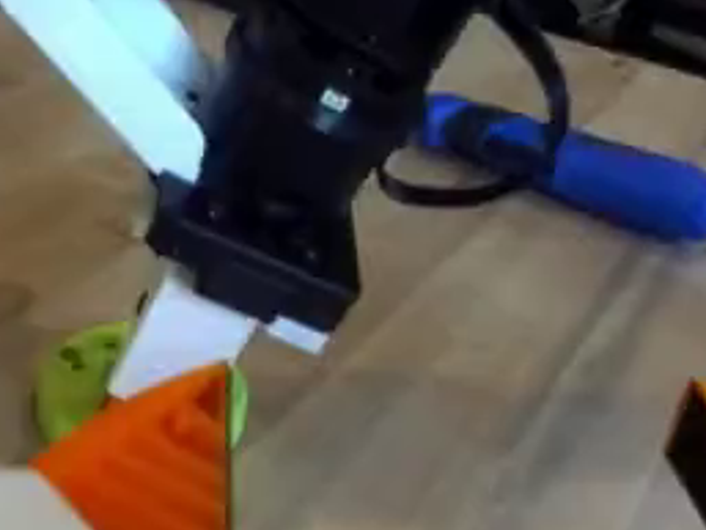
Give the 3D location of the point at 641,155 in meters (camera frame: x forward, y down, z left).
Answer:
(0.645, -0.065, -0.172)

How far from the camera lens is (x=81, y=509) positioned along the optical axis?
12.1 centimetres

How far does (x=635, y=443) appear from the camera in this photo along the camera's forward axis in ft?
1.527

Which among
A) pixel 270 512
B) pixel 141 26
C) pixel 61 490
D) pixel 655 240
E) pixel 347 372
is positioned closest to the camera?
pixel 61 490

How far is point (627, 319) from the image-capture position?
0.558 metres

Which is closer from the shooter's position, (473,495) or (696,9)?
(473,495)

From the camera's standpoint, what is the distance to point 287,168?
29.8 centimetres

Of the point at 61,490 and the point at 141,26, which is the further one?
the point at 141,26

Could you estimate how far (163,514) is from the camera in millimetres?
125

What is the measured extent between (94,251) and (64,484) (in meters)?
0.414

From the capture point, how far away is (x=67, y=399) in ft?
1.285

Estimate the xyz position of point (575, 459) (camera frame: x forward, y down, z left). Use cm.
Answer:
(44.8, 8.6, -9.6)

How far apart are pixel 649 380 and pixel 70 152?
36.3 centimetres

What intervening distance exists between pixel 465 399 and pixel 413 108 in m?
0.206

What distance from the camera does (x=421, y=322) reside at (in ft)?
1.711

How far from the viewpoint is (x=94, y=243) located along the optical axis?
0.534 metres

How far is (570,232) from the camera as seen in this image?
2.078 ft

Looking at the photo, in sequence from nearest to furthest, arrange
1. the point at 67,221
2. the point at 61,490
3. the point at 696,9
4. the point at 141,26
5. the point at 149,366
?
the point at 61,490
the point at 141,26
the point at 149,366
the point at 67,221
the point at 696,9

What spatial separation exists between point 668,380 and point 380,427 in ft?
0.519

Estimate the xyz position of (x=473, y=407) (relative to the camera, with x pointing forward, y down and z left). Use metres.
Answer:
(0.468, 0.066, -0.055)

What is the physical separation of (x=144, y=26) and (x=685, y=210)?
421 millimetres

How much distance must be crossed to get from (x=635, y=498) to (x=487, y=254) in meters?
0.195

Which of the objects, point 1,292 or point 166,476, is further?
point 1,292
